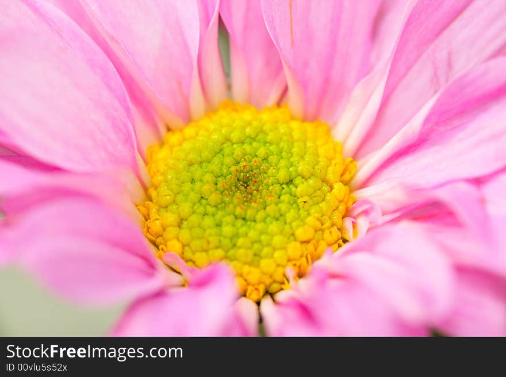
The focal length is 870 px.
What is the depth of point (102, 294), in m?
0.05
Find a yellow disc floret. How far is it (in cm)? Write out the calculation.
Location: (248, 194)
Edges: (148, 193), (352, 194)
Apparent size = √((352 − 148)² + (194 − 193)²) = 204 px
Real size ≈ 1.5 cm
Distance from the camera = focal length × real size / apparent size = 870 × 1.5 / 204 = 6.4 cm
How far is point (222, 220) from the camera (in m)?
0.06
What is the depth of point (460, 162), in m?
0.06
